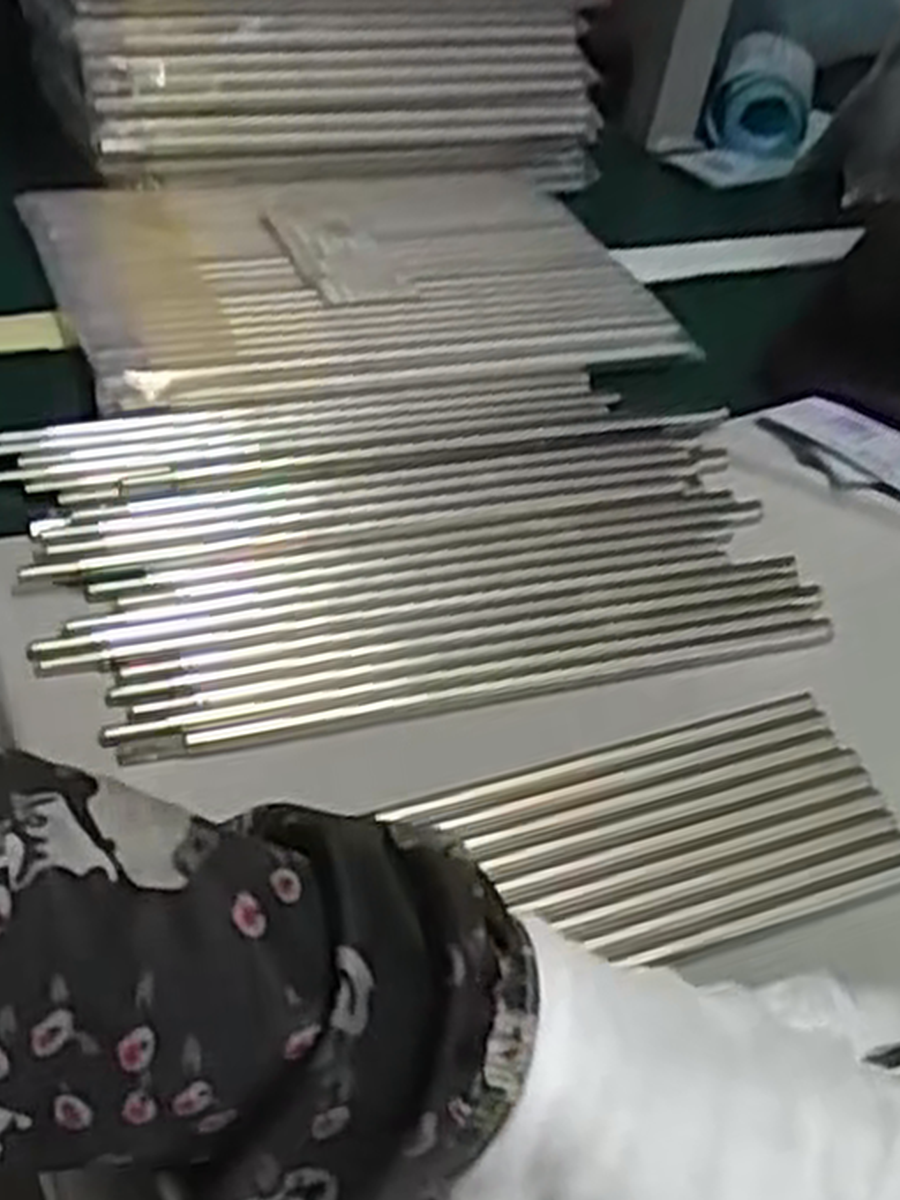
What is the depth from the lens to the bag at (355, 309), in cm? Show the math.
Edge pixels: (57, 309), (640, 283)
Physical size across the line of sight ~ 25.0 cm
Size in pixels = sqrt((640 - 57)**2 + (309 - 283)**2) = 584 px
Focal length ~ 1390 px
Distance = focal length * physical size / size in pixels = 1390 * 25.0 / 584 = 59.5 cm
